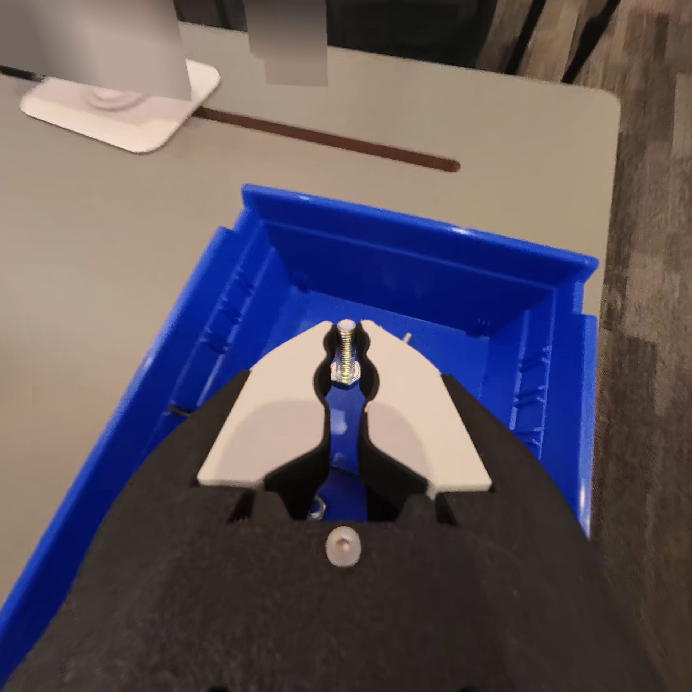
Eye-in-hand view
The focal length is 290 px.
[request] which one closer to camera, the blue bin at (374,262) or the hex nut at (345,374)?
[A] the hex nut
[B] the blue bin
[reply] A
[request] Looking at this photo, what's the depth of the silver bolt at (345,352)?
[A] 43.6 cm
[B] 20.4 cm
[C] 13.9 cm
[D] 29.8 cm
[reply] C
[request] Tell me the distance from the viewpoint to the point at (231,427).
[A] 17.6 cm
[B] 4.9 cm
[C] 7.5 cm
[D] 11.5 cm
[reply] C
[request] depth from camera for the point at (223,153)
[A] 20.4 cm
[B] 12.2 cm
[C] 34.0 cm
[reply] C
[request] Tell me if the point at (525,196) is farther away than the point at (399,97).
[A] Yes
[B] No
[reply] B
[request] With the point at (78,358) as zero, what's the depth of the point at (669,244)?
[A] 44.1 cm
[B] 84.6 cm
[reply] B
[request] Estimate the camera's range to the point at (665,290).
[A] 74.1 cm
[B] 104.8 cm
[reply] B
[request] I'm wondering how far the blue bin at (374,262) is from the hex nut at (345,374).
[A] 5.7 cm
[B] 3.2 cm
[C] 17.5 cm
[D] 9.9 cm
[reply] D
